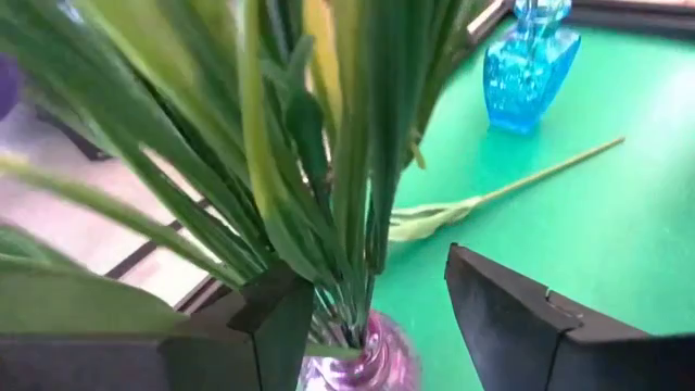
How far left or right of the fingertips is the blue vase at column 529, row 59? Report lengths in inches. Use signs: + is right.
6.0

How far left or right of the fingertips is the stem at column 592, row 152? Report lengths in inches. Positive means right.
9.0

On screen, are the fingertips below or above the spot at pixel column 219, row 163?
Below

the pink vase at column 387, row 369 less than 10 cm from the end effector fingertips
Yes

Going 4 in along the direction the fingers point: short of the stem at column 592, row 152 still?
Yes

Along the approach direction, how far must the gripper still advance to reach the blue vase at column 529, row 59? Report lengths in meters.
0.249

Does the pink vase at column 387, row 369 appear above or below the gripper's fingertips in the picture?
Below

